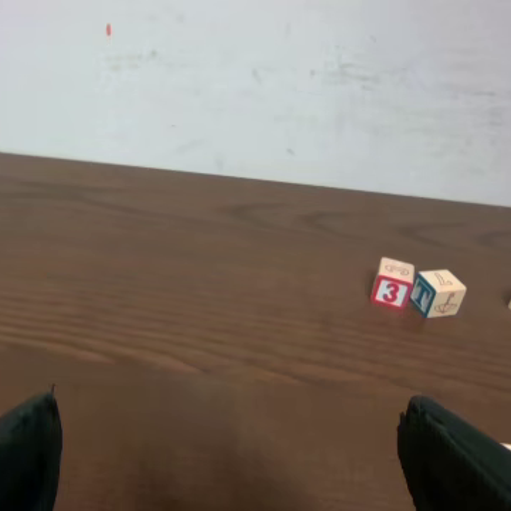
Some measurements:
**Question:** Would a person facing the camera need to reach to their left to get the blue-sided block at [422, 293]?
**Answer:** yes

**Question:** Suppose the blue-sided block at [422, 293] stays put and the gripper edges right from the camera's view. Does the gap between them shrink?
**Answer:** yes

